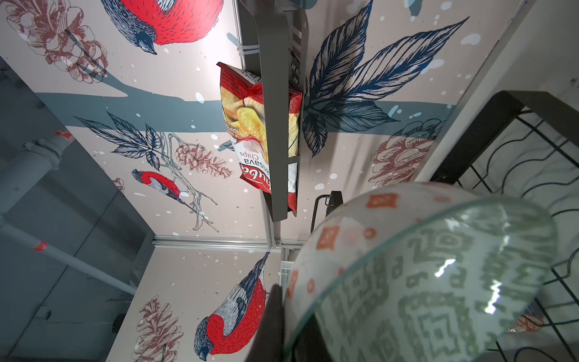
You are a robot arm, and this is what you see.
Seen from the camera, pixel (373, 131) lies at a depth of 20 inches.
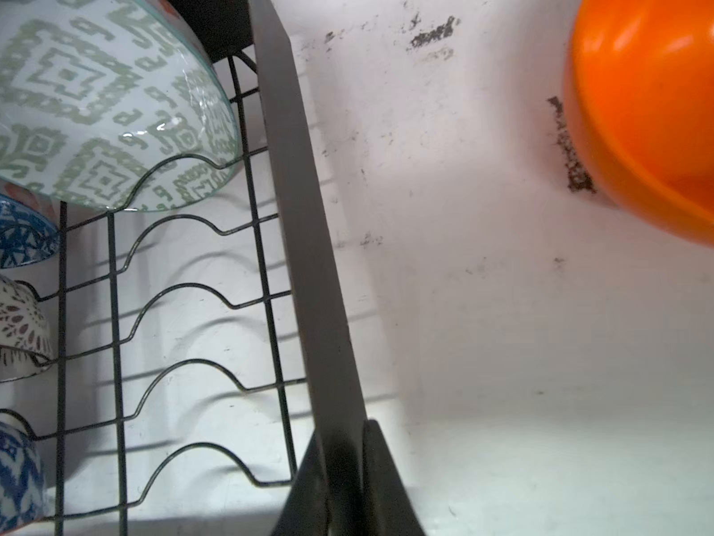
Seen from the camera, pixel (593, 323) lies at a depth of 5 inches.
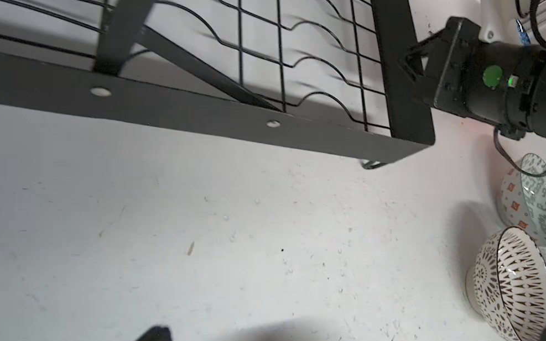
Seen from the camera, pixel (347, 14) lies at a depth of 16 inches.
